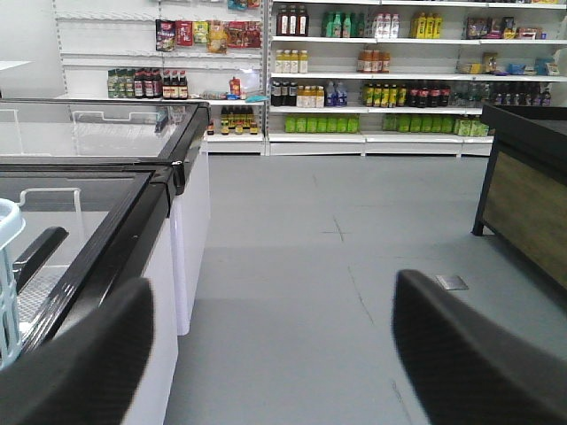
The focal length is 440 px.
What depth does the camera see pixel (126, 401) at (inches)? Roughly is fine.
About 4 inches
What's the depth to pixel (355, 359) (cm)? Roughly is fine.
About 160 centimeters
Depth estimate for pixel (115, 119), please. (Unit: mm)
About 1491 millimeters
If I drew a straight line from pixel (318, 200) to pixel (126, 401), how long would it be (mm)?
About 2899 millimeters
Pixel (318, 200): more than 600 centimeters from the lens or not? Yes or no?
No
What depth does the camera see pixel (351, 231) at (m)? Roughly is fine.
About 2.56 meters
